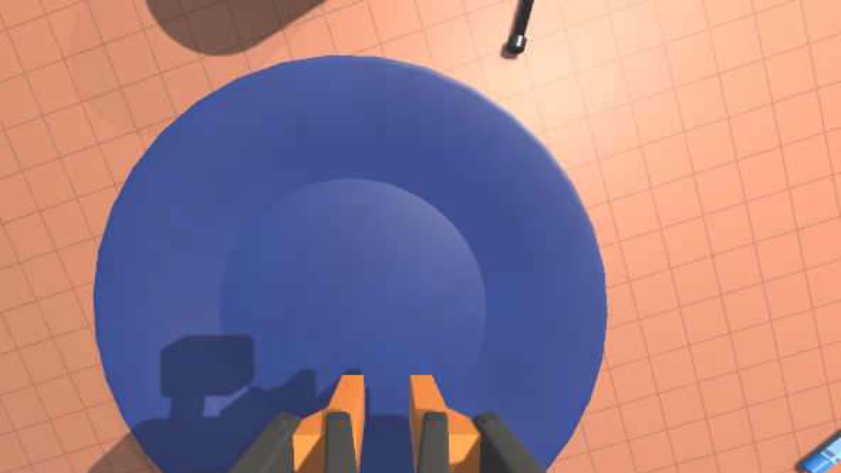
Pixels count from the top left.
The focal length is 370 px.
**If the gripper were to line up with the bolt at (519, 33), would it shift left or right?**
Right.

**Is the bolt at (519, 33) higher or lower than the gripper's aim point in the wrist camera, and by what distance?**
Up 0.157 meters.

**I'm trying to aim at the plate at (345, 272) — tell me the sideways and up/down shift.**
Left 0.023 meters and up 0.032 meters.

